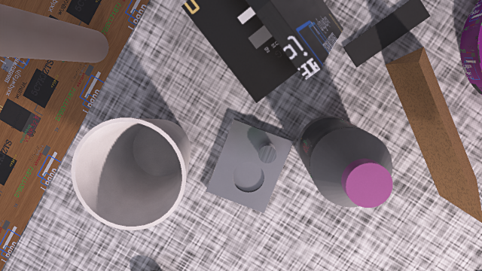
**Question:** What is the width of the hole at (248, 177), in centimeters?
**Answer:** 3

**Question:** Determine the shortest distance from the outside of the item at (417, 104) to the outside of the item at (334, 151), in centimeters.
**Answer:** 5

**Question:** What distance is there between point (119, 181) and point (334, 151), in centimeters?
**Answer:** 19

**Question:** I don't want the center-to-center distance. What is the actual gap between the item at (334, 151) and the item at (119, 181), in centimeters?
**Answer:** 10

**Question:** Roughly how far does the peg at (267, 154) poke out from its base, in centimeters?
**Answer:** 2

